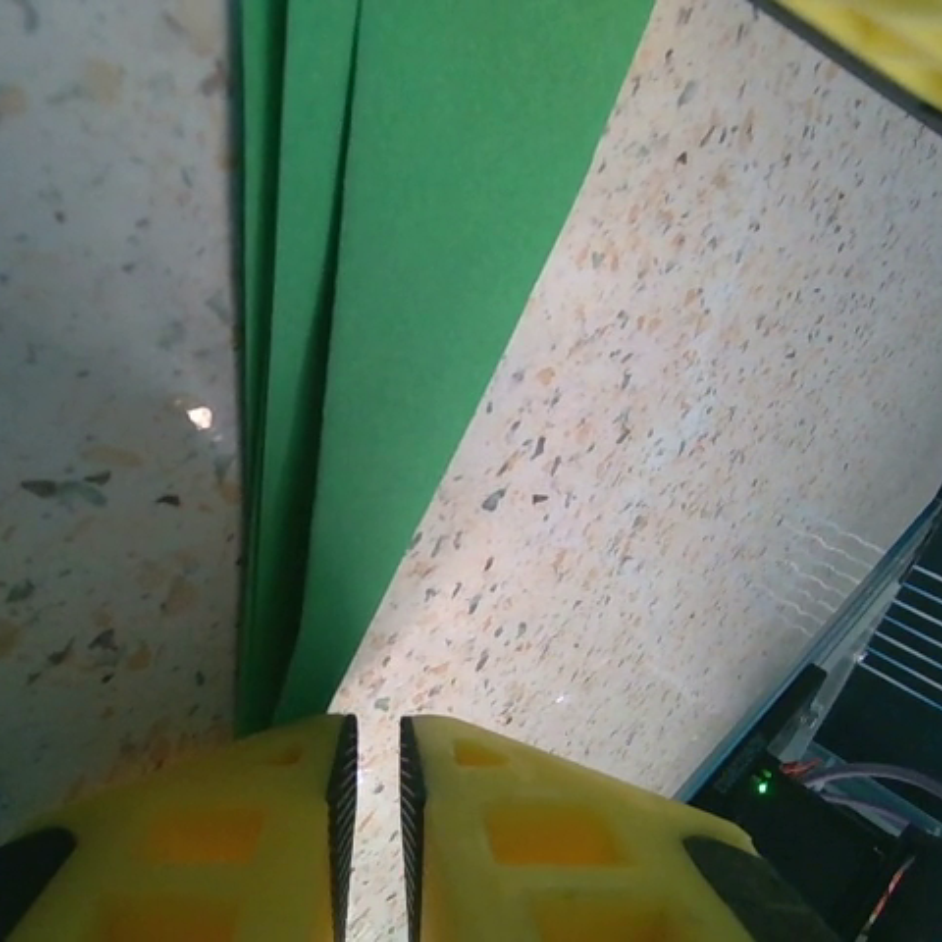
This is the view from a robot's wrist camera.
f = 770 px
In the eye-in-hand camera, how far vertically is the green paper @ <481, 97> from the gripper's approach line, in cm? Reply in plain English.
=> In the wrist camera image, the vertical offset of the green paper @ <481, 97> from the gripper's pointing line is 7.2 centimetres up.
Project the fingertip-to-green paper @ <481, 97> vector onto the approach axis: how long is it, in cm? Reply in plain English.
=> The fingertips would come level with the green paper @ <481, 97> after a forward move of 0.8 centimetres.
